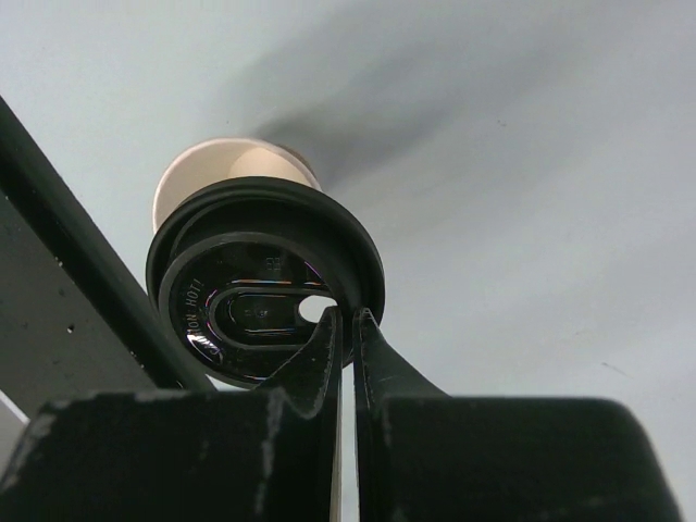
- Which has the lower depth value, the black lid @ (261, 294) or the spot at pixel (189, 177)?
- The black lid @ (261, 294).
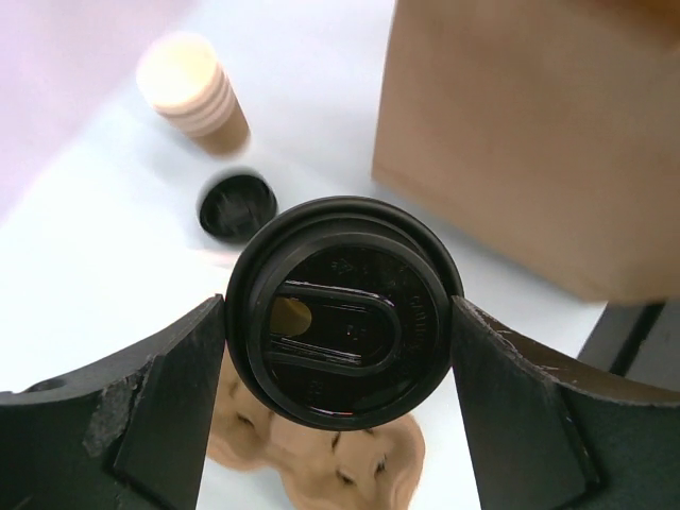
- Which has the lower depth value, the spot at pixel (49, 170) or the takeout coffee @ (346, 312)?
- The takeout coffee @ (346, 312).
